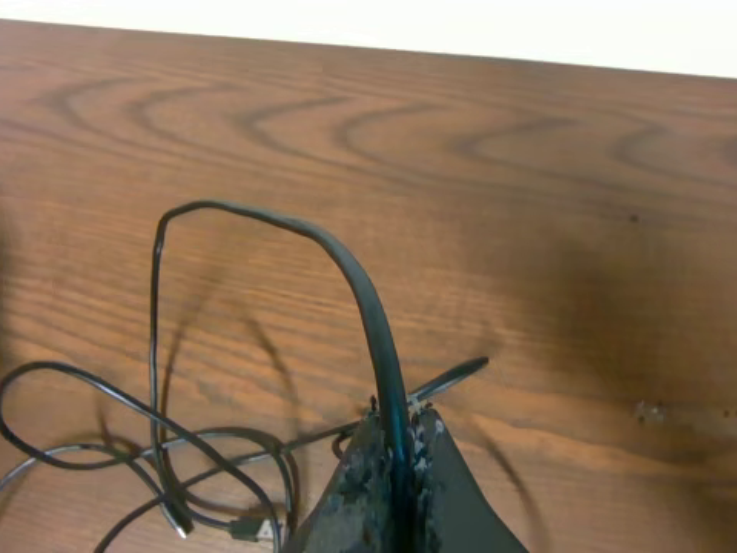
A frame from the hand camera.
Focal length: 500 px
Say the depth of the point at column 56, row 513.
34.5 cm
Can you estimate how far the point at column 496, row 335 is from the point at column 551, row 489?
10.7 cm
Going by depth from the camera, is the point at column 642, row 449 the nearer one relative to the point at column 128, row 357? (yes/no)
yes
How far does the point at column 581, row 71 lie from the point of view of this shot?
44.2 cm
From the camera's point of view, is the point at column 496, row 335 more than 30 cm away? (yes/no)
yes
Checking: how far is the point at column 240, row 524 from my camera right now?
32.9 cm
